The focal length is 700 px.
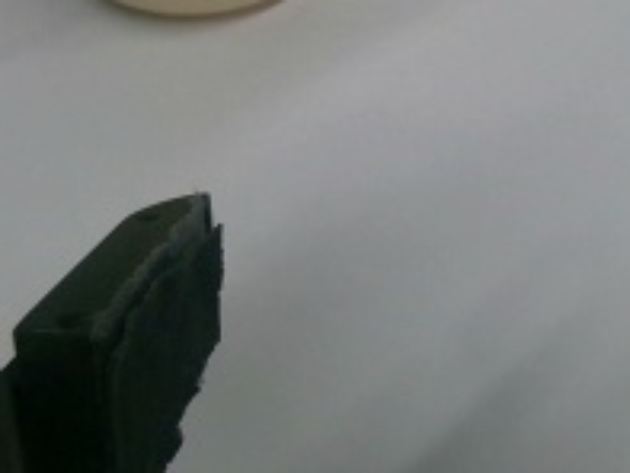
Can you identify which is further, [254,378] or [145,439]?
[254,378]

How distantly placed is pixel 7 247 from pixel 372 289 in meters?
0.100

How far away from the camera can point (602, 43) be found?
22.3cm

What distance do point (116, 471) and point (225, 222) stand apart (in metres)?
0.129

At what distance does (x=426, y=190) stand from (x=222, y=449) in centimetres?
8.8

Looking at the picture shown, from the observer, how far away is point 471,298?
0.181 m

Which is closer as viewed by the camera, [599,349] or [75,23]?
[599,349]

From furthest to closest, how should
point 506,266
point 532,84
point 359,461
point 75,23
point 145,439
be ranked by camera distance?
point 75,23 > point 532,84 > point 506,266 > point 359,461 > point 145,439

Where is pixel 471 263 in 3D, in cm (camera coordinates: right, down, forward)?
(4.3, 0.7, 18.7)

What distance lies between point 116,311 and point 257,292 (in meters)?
0.114

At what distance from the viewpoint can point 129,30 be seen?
239mm

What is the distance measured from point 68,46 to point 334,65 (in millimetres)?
88

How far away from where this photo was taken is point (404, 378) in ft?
0.566

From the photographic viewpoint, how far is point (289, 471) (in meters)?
0.165

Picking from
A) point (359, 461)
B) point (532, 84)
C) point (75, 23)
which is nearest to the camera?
point (359, 461)

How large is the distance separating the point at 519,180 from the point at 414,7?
0.079 metres

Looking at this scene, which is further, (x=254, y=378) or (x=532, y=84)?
(x=532, y=84)

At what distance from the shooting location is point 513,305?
0.179 m

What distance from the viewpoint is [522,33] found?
227 millimetres

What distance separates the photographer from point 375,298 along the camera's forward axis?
18.4cm

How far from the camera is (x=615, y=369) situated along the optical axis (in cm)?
16.9

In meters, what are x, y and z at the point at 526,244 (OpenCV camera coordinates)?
(0.059, 0.002, 0.188)

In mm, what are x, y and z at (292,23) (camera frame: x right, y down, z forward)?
(-7, -73, 236)
